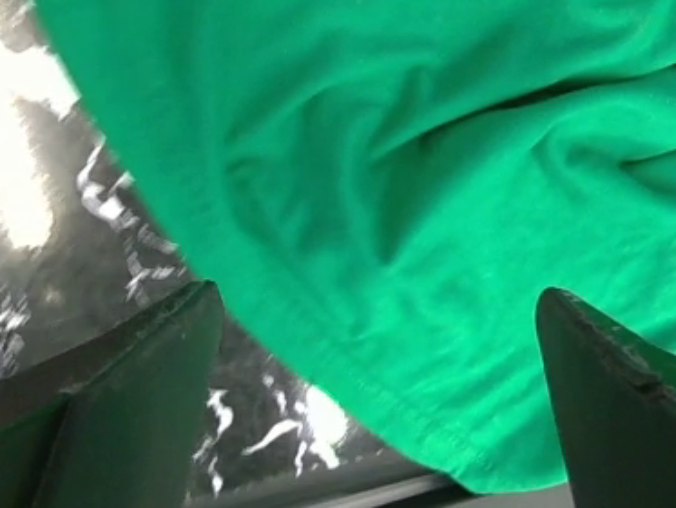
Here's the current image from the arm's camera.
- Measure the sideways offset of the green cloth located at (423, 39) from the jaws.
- 1.3 centimetres to the right.
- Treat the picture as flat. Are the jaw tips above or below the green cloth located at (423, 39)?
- Below.
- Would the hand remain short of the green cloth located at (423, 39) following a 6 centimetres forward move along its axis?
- Yes.
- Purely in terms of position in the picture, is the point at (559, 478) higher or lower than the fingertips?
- Lower.
